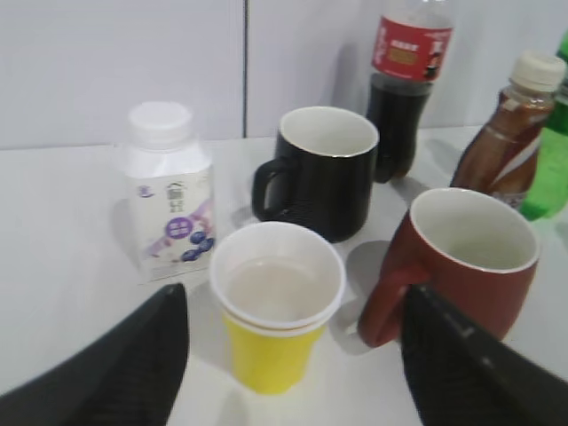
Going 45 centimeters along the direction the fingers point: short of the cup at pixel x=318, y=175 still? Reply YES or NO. NO
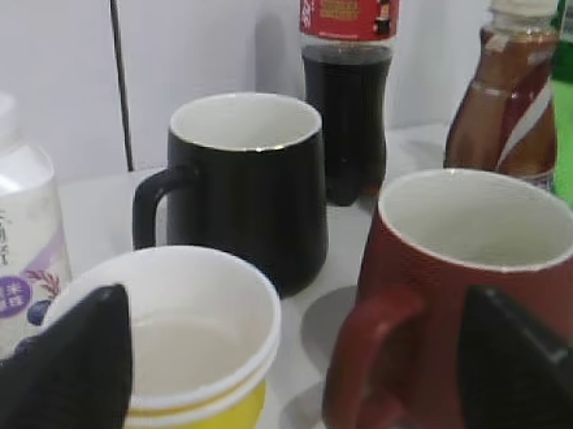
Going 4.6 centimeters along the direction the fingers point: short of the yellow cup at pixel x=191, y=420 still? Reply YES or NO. NO
